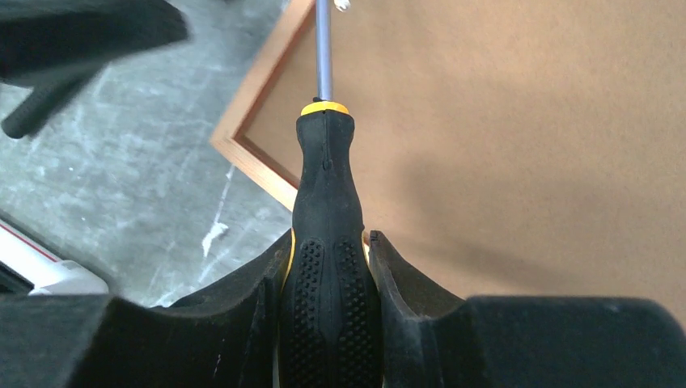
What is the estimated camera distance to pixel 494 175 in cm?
20.2

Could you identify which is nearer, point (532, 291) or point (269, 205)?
point (532, 291)

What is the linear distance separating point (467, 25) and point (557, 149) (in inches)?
3.42

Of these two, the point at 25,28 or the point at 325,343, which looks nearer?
the point at 325,343

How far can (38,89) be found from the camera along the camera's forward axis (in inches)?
11.23

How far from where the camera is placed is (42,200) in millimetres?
313

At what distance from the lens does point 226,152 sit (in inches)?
9.30

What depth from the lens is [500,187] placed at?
0.662 feet

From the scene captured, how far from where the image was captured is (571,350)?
0.030m

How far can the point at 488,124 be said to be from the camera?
7.92 inches

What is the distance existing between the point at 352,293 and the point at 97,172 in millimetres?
299

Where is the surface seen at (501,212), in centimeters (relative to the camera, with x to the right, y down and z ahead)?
(8.8, 1.2, 20.3)

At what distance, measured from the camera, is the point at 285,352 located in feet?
0.275

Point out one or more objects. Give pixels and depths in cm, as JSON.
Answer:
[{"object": "screwdriver", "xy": [328, 307], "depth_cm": 8.6}]

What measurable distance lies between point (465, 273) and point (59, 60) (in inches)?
8.88

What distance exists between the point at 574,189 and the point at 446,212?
7.0cm

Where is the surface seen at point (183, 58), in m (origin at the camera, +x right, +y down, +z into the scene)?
(-0.125, -0.101, 0.263)

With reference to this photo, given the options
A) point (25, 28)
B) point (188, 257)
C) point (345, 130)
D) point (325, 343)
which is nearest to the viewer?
point (325, 343)
